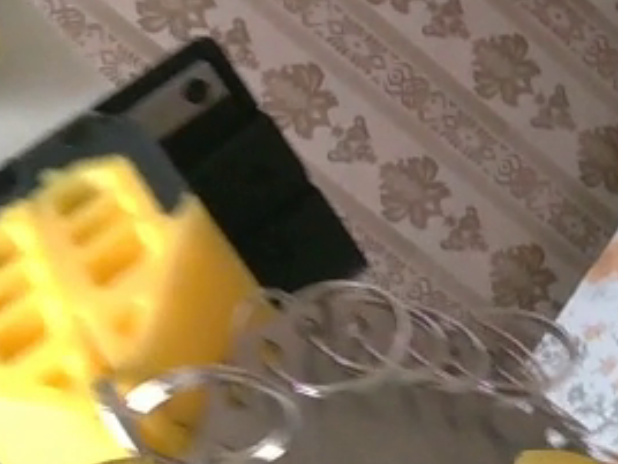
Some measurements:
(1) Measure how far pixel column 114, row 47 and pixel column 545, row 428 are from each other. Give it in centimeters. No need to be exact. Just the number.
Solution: 65
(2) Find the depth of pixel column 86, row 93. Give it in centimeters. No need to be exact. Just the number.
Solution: 20
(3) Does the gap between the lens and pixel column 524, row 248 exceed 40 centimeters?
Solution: Yep.
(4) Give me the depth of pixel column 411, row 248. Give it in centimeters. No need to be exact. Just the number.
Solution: 82
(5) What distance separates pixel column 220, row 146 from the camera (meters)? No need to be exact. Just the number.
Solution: 0.21
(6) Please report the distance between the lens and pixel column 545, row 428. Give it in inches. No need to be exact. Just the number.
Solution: 6
